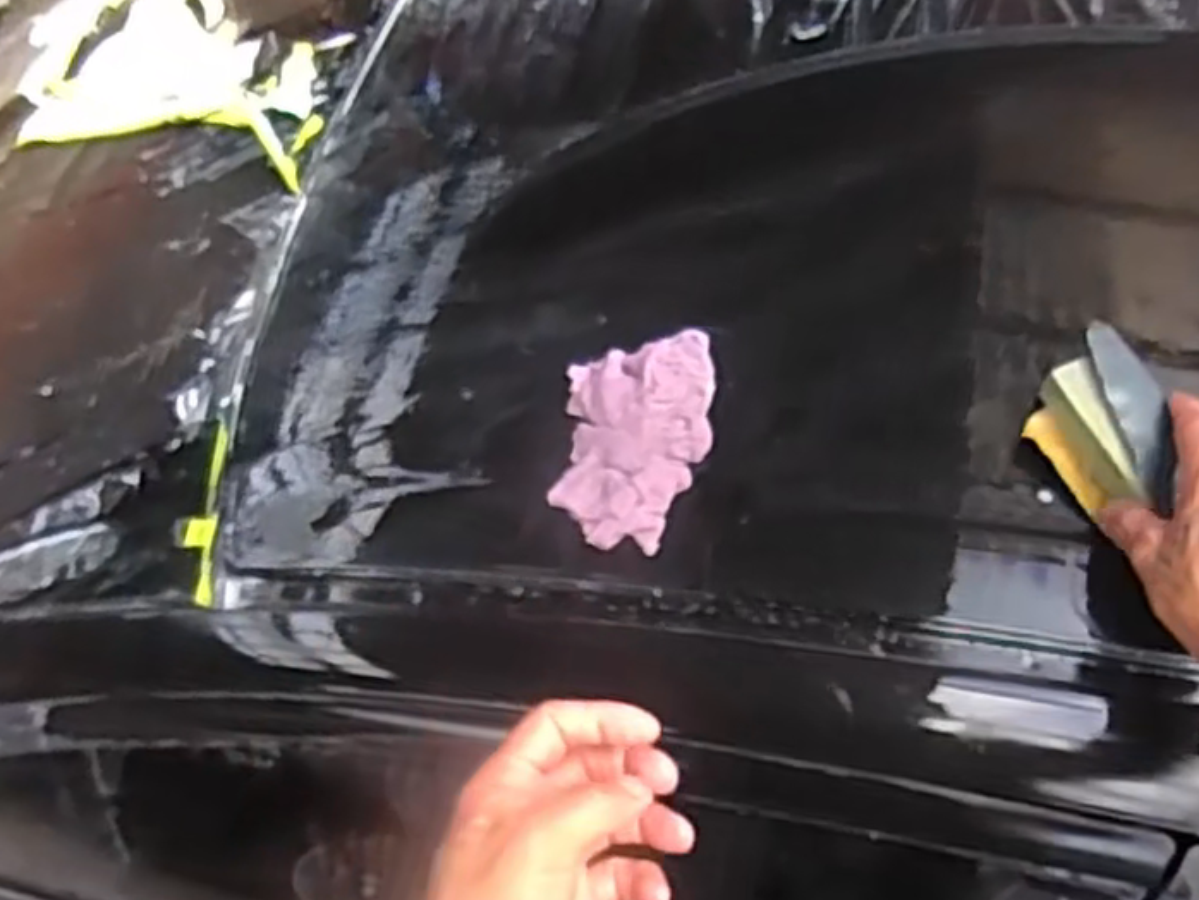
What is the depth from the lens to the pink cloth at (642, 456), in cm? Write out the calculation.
Edges: (685, 328), (647, 556)
Real size across the line of sight ≈ 14.1 cm
Size in pixels = √((685 - 647)² + (556 - 328)²) = 231 px
Focal length ≈ 1090 px
Depth = focal length · real size / size in pixels = 1090 · 14.1 / 231 = 66.5 cm
